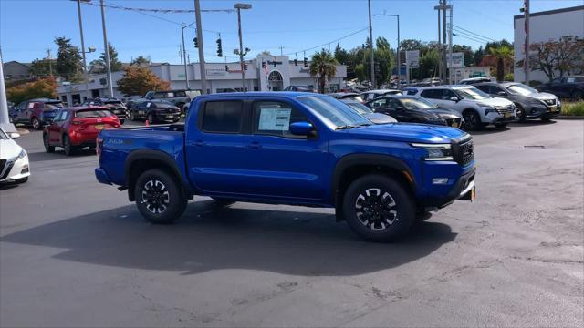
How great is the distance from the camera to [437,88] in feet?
72.0

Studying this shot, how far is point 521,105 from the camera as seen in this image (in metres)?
22.1

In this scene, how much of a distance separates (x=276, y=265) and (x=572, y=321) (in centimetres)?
284

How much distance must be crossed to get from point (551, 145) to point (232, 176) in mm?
11632

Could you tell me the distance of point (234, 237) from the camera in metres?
7.00

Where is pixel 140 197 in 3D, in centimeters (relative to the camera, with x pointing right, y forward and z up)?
(-224, 791, -49)

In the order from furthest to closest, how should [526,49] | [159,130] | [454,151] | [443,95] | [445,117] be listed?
[526,49]
[443,95]
[445,117]
[159,130]
[454,151]

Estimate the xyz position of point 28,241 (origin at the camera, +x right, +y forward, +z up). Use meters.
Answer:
(-3.58, 7.27, -1.06)

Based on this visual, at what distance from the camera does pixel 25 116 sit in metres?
35.5

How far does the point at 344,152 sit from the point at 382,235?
1075mm

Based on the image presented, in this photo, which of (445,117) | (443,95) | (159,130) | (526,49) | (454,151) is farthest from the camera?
(526,49)

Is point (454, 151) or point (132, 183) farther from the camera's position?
point (132, 183)

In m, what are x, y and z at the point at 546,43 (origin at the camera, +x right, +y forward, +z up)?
(22.17, 46.59, 10.55)

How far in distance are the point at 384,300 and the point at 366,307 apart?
0.23 metres

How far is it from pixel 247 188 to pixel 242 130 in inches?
29.9

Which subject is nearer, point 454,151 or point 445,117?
point 454,151

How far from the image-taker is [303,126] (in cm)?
637

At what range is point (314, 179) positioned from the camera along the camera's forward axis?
6480 millimetres

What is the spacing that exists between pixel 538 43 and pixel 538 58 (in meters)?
1.76

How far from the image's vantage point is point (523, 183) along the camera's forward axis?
9.86m

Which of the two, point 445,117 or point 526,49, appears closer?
point 445,117

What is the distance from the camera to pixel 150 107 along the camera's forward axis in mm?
33125

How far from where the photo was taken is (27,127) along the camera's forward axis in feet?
120
